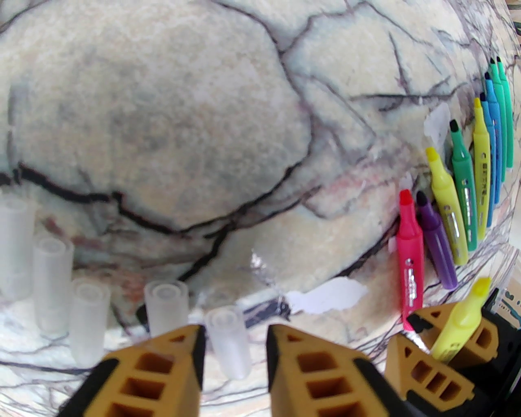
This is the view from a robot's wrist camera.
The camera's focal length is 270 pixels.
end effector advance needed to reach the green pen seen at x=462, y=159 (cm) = 4.9
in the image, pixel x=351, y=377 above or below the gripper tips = below
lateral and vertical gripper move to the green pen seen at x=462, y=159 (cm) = right: 14.6, up: 5.1
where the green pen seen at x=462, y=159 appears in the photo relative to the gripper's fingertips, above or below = above
